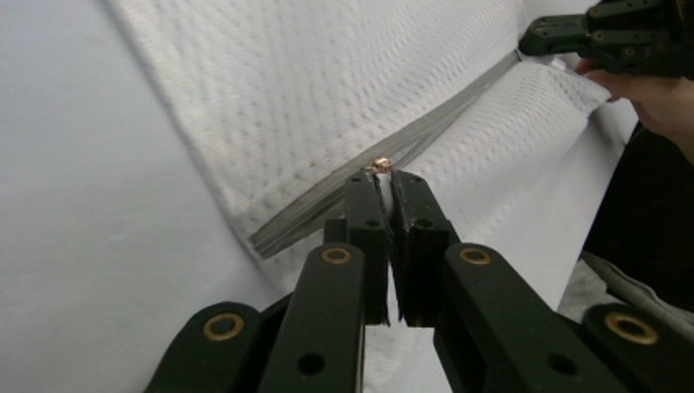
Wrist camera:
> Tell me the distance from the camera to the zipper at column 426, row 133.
7.4 in
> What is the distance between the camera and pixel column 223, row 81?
5.0 in
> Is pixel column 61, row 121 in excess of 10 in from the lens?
no
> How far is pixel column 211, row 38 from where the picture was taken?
4.9 in
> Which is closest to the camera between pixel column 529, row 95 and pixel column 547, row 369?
pixel column 547, row 369
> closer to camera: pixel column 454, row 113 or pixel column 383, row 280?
pixel column 383, row 280
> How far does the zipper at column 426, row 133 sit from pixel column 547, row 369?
6.0 in
